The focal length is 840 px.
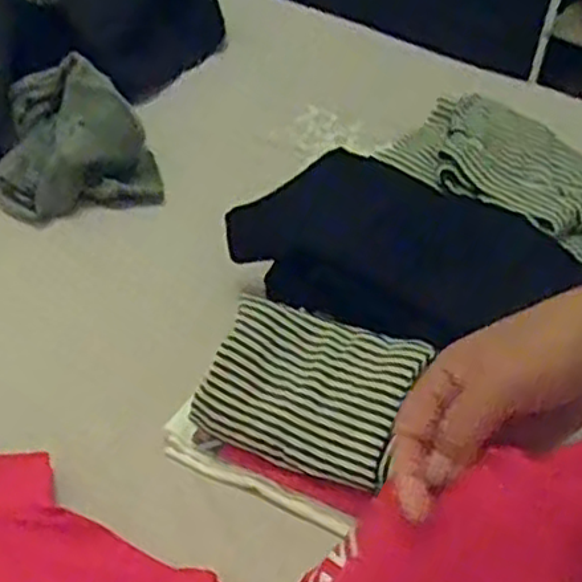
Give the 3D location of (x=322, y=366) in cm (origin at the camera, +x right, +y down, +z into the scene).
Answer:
(2.7, 6.5, 71.0)

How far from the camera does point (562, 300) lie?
0.366 m

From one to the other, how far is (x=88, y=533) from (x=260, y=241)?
308 mm

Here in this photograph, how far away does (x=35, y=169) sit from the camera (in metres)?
0.918

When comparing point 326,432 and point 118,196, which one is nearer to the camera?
point 326,432

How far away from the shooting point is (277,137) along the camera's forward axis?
113.0cm

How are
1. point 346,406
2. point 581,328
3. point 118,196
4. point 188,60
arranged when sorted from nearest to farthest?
point 581,328, point 346,406, point 118,196, point 188,60

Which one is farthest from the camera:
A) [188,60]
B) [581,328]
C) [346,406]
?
[188,60]

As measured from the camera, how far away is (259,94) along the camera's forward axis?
3.873 feet

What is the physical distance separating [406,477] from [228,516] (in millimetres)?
390

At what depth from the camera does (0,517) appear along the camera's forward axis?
0.643 metres

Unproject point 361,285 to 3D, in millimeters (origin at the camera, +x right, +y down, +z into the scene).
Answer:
(63, -3, 760)

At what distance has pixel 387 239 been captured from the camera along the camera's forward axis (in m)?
0.778

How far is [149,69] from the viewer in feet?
3.878

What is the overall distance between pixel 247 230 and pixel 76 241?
0.751 feet

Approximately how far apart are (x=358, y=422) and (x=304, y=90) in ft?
2.007

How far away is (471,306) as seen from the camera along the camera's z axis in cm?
76.6

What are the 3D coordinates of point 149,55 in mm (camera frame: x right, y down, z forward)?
(-189, -311, 1179)

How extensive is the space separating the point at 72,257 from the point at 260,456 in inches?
13.80

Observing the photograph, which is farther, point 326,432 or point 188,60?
point 188,60

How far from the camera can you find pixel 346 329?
0.722m

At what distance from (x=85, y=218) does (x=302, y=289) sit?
0.283 meters

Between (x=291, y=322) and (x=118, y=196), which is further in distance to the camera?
(x=118, y=196)
